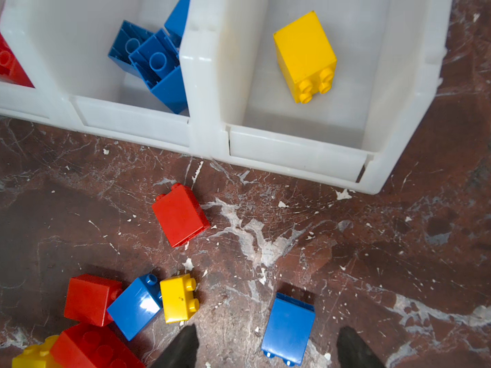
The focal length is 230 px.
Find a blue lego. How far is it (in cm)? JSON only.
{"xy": [291, 317], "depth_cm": 17.2}
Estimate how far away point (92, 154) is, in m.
0.218
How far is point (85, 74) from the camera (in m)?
0.179
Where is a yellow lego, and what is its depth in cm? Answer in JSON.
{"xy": [305, 53], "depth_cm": 16.0}
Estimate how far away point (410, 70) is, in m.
0.117
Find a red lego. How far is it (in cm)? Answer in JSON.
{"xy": [176, 207], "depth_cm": 18.8}
